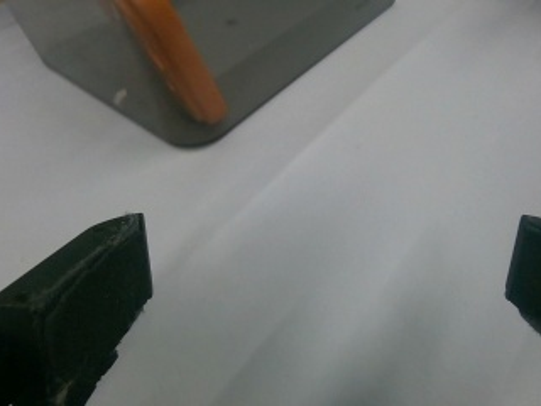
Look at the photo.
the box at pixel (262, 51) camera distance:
0.253 m.
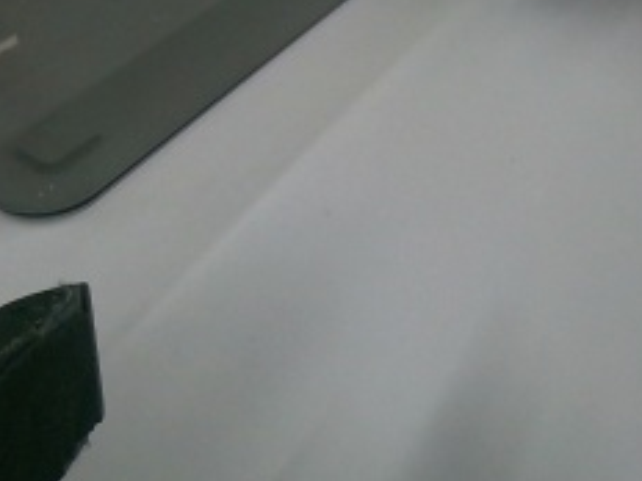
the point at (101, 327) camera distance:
0.166 m.
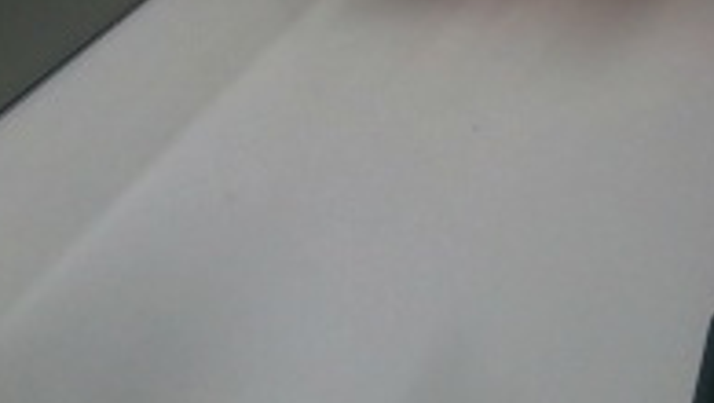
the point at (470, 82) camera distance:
0.244 m.
